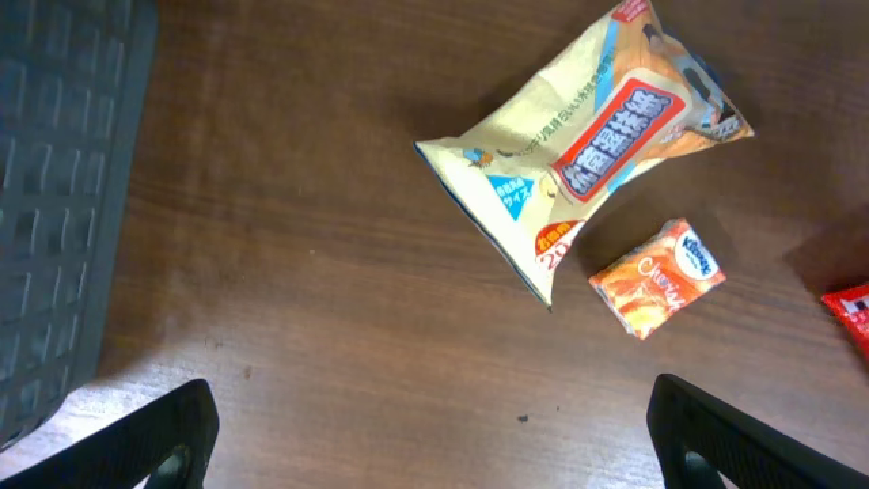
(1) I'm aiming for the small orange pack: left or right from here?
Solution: right
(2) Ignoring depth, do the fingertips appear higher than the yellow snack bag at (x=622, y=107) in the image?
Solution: no
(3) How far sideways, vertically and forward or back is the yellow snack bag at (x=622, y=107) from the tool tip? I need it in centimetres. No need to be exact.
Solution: right 12; up 3; forward 22
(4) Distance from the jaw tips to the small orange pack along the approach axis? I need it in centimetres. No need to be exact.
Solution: 19
